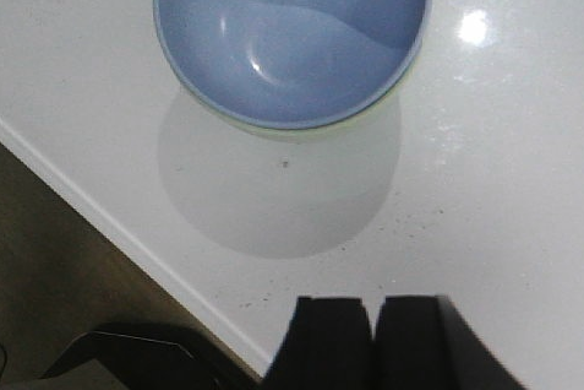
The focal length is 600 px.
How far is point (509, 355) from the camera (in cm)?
30.8
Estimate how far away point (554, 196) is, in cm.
33.3
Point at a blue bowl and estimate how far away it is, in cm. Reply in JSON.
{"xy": [290, 3], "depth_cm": 35.3}
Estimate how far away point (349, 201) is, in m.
0.335
